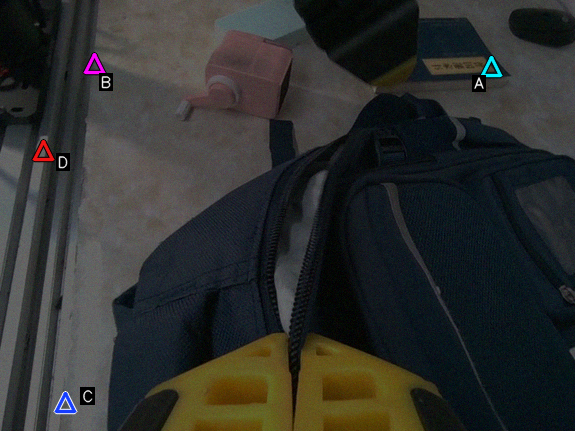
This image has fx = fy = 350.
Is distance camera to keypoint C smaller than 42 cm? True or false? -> True
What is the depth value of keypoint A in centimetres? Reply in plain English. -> Estimated at 45.8 cm.
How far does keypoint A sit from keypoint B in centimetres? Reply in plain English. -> About 49.0 cm.
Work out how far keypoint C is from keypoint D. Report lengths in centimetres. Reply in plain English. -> Roughly 22.8 cm in a straight line.
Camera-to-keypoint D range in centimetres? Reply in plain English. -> Maybe 33.6 cm.
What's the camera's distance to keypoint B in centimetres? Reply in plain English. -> It's 39.4 cm away.
